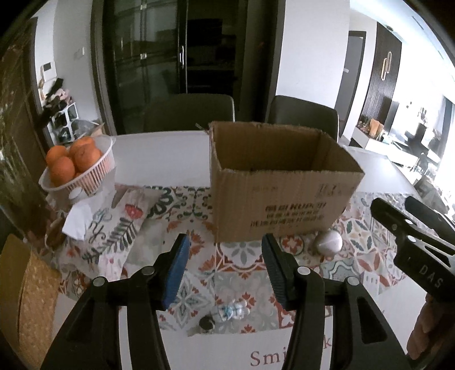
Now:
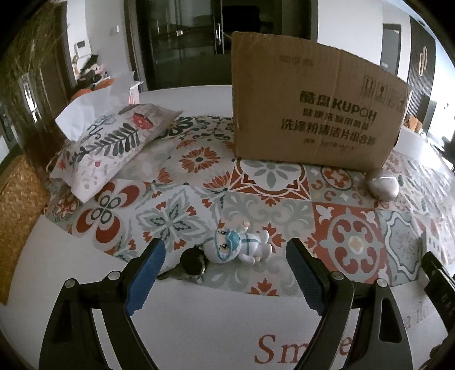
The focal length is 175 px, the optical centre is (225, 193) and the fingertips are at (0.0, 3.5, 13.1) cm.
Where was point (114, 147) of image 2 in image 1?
[120, 243]
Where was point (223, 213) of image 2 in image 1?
[216, 288]
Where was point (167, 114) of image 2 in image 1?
[151, 196]
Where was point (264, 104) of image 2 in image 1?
[237, 216]
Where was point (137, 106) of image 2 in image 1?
[125, 193]
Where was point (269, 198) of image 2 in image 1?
[243, 273]
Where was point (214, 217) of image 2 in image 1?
[211, 292]
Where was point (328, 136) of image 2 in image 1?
[285, 223]
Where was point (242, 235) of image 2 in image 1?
[231, 307]
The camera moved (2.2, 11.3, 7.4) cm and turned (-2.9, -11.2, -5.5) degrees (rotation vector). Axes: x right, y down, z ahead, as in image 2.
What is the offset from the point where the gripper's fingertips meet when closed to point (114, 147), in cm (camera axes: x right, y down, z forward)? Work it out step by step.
Match in image 1: (120, 243)
Lens distortion: too large to triangulate
Depth by eye ≈ 19.0 cm
Right of the camera ≈ -14.5 cm
Down from the camera ≈ -6.0 cm
From the fingertips = (right, down, depth) - fingertips = (-14.5, -6.0, 19.0) - (0.0, 3.5, 13.1) = (-14.5, -9.5, 5.9) cm
Between the fingers? no
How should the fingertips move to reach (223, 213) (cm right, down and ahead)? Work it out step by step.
Match in image 1: (216, 288)
Lens distortion: too large to triangulate
Depth by eye ≈ 16.7 cm
Right of the camera = (x - centre x) * depth / focal length = (223 - 225) * 16.7 / 175 = -0.2 cm
Down from the camera = (y - centre y) * depth / focal length = (213 - 193) * 16.7 / 175 = 1.9 cm
From the fingertips = (right, down, depth) - fingertips = (-0.2, 1.9, 16.7) - (0.0, 3.5, 13.1) = (-0.2, -1.6, 3.6) cm
Between the fingers? no
